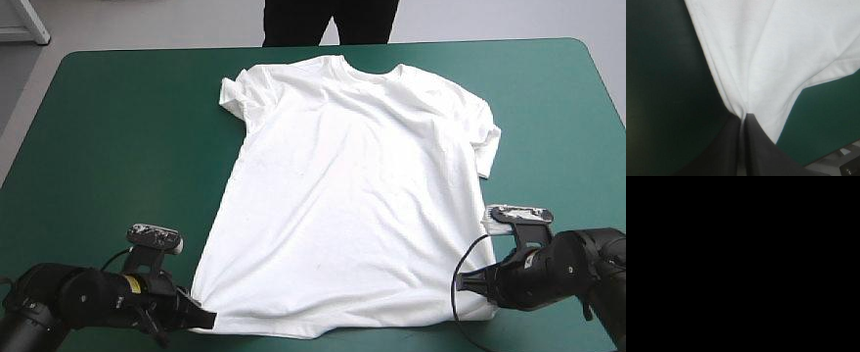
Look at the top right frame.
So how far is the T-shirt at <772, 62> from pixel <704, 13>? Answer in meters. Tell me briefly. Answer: About 0.081 m, straight-line.
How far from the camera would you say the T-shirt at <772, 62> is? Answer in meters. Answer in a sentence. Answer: It's 0.185 m away.
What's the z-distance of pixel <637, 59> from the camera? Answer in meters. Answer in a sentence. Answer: Pixel <637, 59> sits about 0.173 m away.
